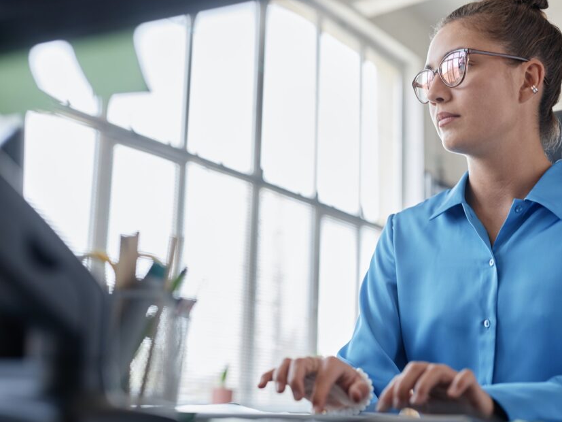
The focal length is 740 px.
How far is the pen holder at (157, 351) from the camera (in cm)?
64.9
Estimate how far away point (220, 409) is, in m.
0.849
